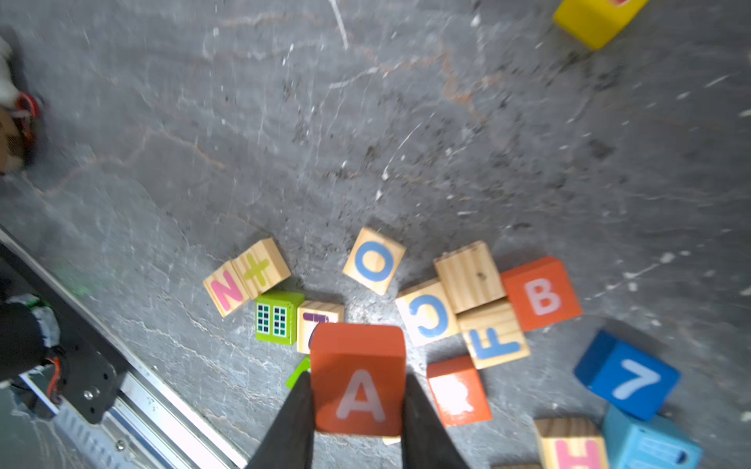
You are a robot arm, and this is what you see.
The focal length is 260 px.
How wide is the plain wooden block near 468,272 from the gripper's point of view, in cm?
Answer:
It's about 3.0 cm across.
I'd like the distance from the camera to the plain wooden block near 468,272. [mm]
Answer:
About 149 mm.
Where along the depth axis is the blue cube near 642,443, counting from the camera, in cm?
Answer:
13.1 cm.
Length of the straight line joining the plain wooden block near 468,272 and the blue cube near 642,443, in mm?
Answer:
About 113 mm.
